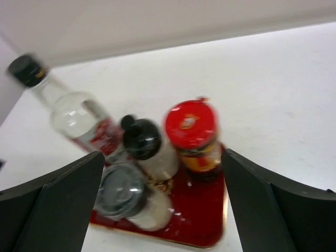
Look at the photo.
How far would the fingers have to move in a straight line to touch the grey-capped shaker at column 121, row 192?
10.8 centimetres
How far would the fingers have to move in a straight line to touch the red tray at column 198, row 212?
20.6 centimetres
